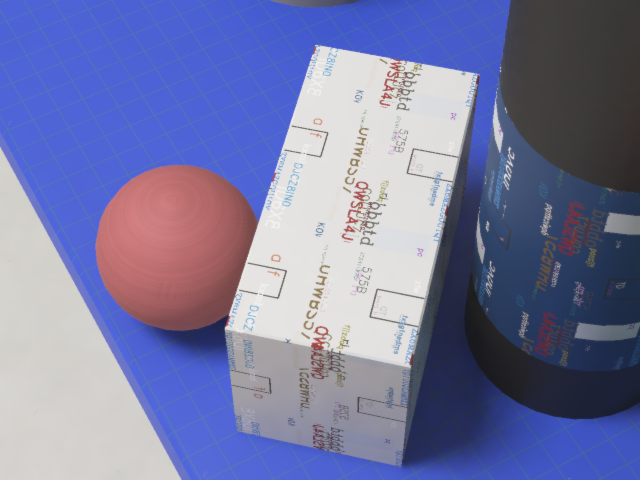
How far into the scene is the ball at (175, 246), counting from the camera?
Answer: approximately 22.0 inches
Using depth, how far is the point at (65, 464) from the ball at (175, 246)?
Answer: approximately 36.0 inches
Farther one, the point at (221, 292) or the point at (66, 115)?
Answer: the point at (66, 115)
